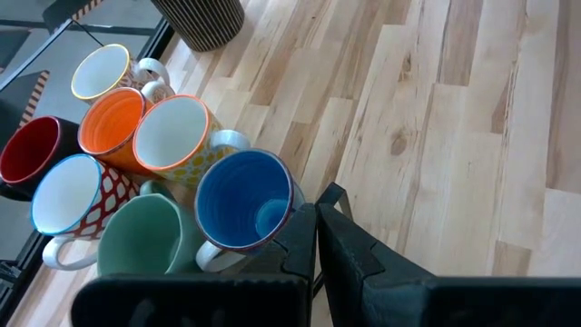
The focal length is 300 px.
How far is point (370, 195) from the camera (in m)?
0.358
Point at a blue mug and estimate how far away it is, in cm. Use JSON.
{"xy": [249, 196], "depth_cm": 30.6}
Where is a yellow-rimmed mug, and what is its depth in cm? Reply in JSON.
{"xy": [107, 71], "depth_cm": 35.7}
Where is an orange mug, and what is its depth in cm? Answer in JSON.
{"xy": [113, 114], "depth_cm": 34.3}
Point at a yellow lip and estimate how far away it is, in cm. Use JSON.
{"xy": [128, 58], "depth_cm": 35.0}
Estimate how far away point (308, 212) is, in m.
0.095
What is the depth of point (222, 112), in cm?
47.9
